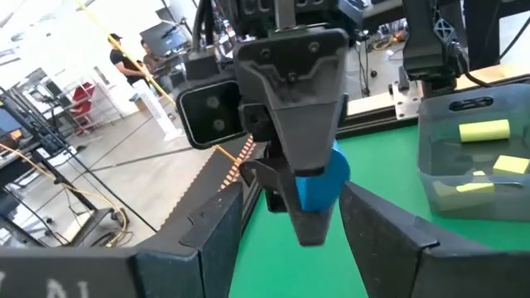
fingertip approach offset of the blue block	2 centimeters
the blue block offset left or right of the gripper	Right: 2 centimeters
